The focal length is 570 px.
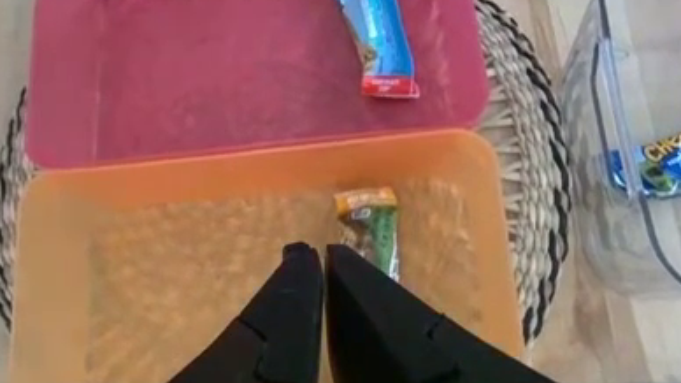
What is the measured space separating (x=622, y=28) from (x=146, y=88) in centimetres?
30.9

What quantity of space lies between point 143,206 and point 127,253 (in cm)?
3.2

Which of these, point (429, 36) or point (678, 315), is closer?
point (678, 315)

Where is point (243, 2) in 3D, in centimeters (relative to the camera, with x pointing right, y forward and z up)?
(-6.9, 39.2, 13.2)

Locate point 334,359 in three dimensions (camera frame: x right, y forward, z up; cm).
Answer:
(-0.1, 9.5, -2.7)

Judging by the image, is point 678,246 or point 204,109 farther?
point 204,109

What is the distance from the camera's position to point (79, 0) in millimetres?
373

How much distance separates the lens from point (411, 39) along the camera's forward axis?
375mm

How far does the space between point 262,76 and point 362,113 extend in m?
0.072

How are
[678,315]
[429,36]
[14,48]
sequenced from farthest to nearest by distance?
[14,48] > [429,36] > [678,315]

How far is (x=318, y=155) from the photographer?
30.0cm

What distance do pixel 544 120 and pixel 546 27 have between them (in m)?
0.064

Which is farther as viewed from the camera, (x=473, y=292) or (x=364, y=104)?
(x=364, y=104)

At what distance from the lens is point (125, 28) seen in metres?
0.395

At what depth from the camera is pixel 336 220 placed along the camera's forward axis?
34.9 cm

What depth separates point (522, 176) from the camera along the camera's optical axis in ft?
1.140

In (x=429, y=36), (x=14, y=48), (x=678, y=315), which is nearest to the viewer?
(x=678, y=315)

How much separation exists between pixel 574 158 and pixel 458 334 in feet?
0.998

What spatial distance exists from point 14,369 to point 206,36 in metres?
0.240

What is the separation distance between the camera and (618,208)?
33.8 centimetres

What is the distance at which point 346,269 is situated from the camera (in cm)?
9.4

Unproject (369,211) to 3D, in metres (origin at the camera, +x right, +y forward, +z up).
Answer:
(0.015, 0.326, -0.011)

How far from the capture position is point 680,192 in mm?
327
